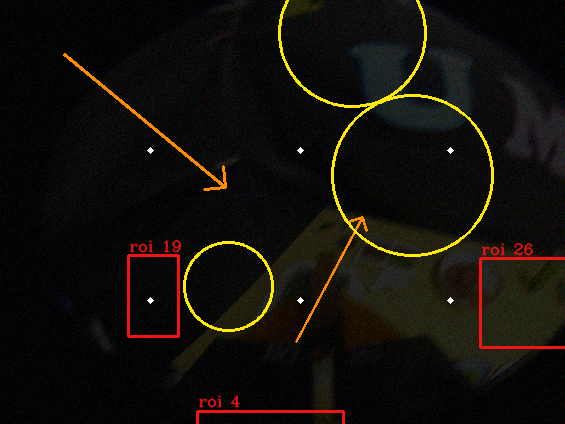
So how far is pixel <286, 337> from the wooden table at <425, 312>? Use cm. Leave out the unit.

38.4

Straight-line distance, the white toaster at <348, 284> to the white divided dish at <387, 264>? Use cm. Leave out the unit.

23.9

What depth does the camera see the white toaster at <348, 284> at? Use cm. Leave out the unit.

23.0

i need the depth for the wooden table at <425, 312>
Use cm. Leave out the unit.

26.7

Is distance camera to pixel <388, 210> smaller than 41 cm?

no

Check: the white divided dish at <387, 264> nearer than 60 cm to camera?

yes

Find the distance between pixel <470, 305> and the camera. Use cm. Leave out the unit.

20.8

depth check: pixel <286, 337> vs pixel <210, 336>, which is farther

pixel <210, 336>

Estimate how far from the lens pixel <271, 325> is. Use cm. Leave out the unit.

9.3

